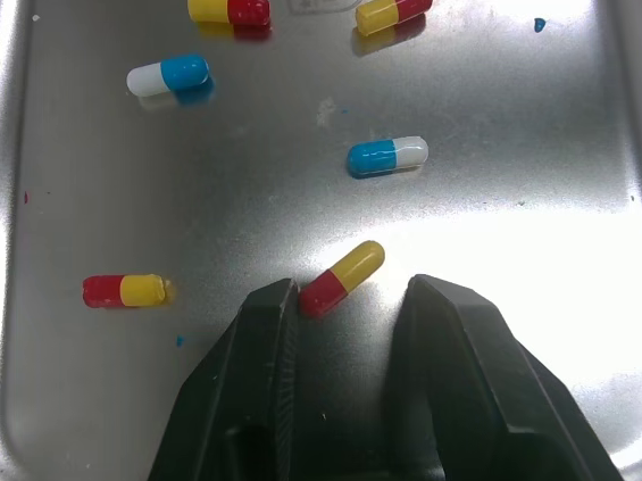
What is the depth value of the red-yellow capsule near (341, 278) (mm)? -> 99 mm or so.
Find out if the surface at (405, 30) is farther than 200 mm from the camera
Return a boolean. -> False
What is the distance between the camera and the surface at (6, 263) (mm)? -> 107 mm, roughly.
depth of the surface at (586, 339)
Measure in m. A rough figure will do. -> It's about 0.10 m away.
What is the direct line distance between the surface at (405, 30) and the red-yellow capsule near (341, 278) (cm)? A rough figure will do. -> Around 7 cm, point to point.
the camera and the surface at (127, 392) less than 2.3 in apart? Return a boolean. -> False
